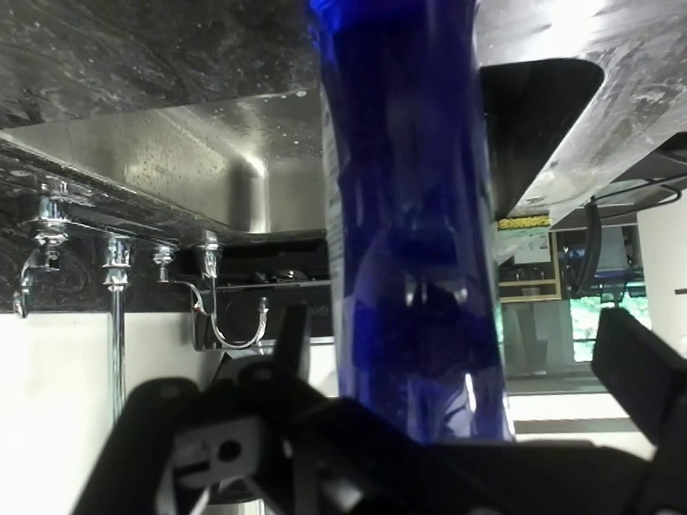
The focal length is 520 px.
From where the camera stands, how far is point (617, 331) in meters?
0.14

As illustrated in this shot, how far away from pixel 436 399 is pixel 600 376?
0.06m

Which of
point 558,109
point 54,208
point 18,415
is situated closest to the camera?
point 558,109

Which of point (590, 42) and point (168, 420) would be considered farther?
point (590, 42)

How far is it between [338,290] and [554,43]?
0.18m

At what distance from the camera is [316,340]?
80.4 cm

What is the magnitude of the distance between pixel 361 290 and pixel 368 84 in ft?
0.19

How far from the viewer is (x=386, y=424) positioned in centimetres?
9.2

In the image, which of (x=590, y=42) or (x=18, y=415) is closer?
(x=590, y=42)

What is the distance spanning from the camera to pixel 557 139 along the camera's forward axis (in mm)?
401

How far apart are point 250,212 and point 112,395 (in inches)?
13.83

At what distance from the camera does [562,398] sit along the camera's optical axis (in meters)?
5.11

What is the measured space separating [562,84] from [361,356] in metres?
0.30

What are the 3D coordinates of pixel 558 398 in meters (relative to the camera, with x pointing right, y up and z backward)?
(2.122, -1.389, -5.119)

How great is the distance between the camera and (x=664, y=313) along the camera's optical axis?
4.52 metres

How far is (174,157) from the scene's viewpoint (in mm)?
614

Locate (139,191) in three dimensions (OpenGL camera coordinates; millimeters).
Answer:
(-205, 67, -538)

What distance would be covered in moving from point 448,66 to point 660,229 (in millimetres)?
5526

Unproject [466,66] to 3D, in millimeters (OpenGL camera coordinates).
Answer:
(36, 56, -154)

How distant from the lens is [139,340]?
74.7cm

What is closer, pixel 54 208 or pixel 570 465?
pixel 570 465

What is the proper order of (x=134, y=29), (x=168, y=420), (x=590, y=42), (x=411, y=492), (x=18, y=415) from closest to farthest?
(x=411, y=492), (x=168, y=420), (x=134, y=29), (x=590, y=42), (x=18, y=415)

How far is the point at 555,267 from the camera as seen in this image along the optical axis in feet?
17.53
